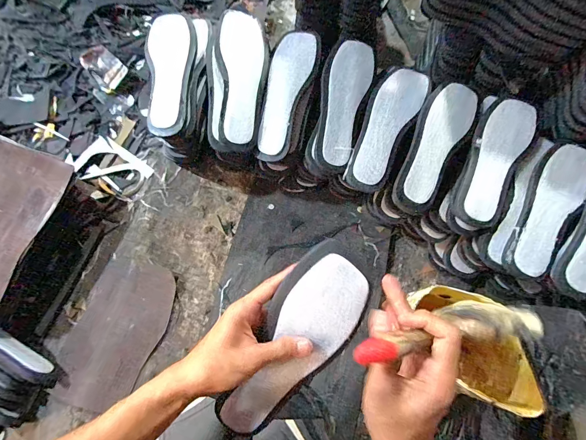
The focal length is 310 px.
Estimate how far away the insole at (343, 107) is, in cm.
52.0
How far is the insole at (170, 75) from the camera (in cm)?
51.8
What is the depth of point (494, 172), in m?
0.487
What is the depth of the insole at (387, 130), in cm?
51.3
